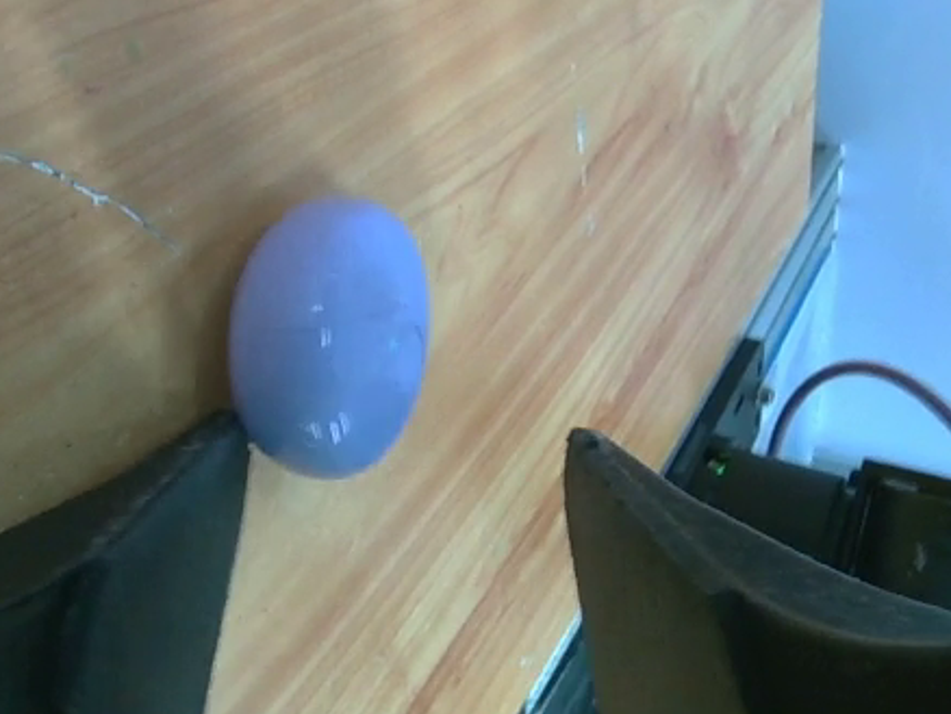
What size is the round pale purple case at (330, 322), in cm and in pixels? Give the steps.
Real size ≈ 4.6 cm
Edge pixels: (330, 200), (330, 476)
Size in the image = 476 - 200 = 276 px
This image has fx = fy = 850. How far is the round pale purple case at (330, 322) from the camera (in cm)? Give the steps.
Depth = focal length * real size / size in the image = 850 * 4.6 / 276 = 14.2 cm
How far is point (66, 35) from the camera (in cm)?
11.2
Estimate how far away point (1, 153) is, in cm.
10.9
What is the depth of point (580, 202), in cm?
25.3
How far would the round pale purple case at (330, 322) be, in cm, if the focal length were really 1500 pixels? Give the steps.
Depth = focal length * real size / size in the image = 1500 * 4.6 / 276 = 25.0 cm
